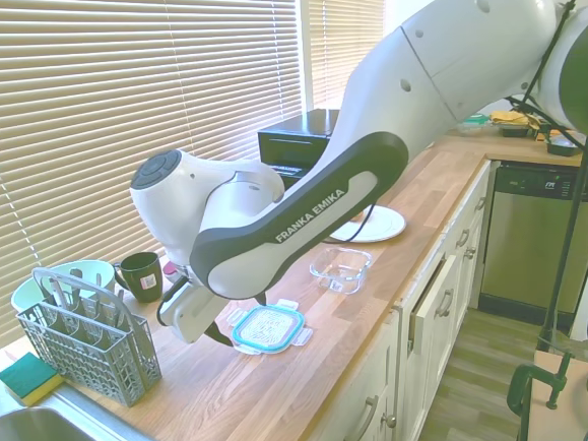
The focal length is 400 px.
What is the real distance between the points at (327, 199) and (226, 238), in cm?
11.1
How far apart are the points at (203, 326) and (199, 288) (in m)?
0.069
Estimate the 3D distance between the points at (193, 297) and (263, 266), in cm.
19.6
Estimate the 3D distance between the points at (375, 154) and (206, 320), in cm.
38.1
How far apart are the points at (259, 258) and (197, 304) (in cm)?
21.7
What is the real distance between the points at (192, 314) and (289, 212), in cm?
28.0
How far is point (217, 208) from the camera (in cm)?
44.5
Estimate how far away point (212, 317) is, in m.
0.610
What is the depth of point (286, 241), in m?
0.398
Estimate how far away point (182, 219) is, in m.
0.475
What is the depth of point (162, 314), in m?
0.543
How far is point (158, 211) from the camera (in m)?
0.462
